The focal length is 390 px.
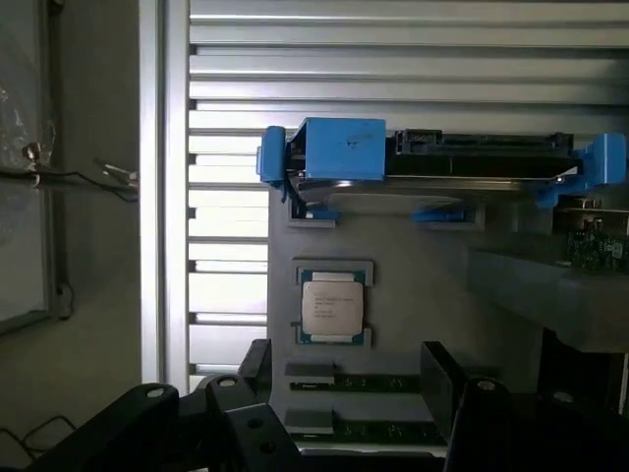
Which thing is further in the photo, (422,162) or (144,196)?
(144,196)

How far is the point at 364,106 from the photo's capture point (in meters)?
0.282

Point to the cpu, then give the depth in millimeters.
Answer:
[333,306], 267 millimeters

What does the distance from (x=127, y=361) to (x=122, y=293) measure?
20.2 cm

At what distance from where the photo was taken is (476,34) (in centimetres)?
27.6

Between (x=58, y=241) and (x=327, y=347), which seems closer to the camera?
(x=327, y=347)

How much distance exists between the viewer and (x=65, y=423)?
3.785ft

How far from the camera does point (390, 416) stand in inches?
11.05

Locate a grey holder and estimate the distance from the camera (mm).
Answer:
(423, 296), 279 mm

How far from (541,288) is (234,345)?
21.0cm

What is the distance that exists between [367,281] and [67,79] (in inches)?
46.71

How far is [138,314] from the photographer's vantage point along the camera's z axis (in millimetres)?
1118

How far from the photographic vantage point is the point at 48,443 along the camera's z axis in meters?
1.163

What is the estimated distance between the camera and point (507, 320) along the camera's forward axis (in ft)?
0.903

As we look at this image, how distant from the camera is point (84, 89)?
1.072m

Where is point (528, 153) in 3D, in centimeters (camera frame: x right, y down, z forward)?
(7.2, -2.9, 12.9)

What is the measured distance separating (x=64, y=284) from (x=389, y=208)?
45.28 inches

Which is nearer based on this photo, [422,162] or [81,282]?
[422,162]

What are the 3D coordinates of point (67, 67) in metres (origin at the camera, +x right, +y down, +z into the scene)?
(-0.691, -0.486, 1.072)

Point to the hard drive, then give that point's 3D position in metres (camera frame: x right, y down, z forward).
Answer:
(432,162), at (0.040, -0.026, 0.129)
